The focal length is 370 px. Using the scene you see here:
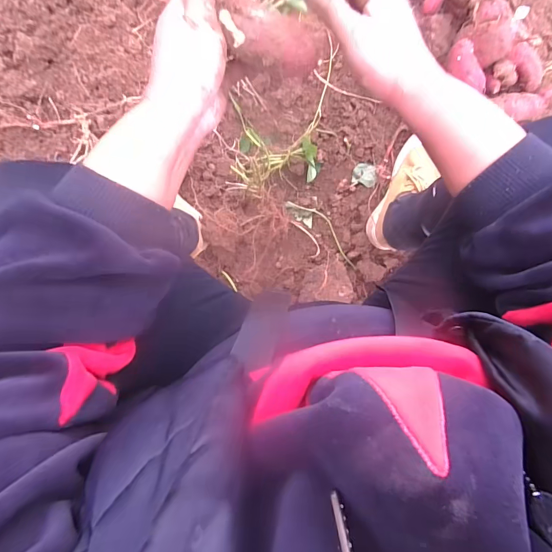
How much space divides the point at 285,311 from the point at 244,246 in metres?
0.454

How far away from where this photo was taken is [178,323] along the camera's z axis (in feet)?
1.260

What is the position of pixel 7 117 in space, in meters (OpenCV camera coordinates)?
(-0.467, -0.284, 0.663)

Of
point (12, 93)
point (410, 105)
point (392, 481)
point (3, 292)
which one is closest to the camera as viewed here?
point (392, 481)

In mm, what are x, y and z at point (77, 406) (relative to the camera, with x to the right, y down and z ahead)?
(-112, 72, 231)

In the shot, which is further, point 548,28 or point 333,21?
point 548,28

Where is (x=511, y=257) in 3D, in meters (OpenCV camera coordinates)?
(0.172, -0.014, 0.251)

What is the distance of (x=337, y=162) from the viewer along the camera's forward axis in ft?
2.411

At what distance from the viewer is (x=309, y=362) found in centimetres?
17.8

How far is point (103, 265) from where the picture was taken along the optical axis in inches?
9.39

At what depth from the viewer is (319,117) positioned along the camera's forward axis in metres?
0.695

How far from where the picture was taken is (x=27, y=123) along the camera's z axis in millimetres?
671

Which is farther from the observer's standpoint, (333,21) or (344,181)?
(344,181)

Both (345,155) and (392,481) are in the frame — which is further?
(345,155)

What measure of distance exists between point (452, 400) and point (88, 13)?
0.883 meters

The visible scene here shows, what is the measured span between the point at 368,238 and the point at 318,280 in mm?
136

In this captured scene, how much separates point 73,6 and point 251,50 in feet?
2.138

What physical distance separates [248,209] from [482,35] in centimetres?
54.3

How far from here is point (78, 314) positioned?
0.236m

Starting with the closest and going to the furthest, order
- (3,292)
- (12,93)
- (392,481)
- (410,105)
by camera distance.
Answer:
(392,481) → (3,292) → (410,105) → (12,93)

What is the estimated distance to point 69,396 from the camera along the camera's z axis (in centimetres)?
22.7

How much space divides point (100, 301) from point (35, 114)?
24.17 inches

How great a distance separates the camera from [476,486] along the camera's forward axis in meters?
0.113
